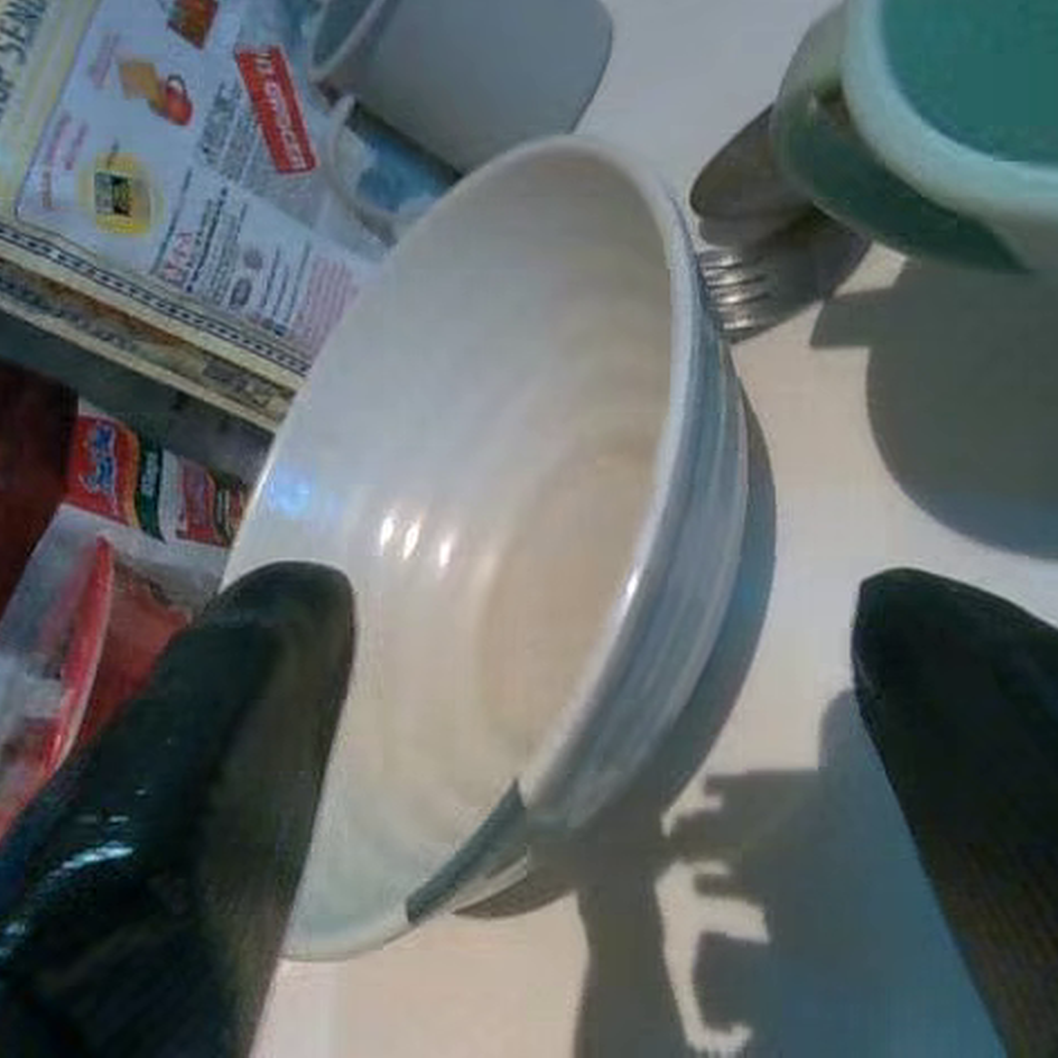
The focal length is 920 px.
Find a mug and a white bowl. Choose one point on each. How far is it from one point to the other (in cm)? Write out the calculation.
Mug: at (478, 70), depth ≈ 30.8 cm
White bowl: at (509, 447), depth ≈ 24.1 cm
Gap in the image plane ≈ 13.3 cm
Depth gap = 30.8 - 24.1 = 6.7 cm
Straight-line distance = √(gap in the image plane² + depth gap²) = √(13.3² + 6.7²) = 14.9 cm
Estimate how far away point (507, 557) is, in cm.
25.0
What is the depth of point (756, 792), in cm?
16.7
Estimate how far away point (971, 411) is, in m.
0.161
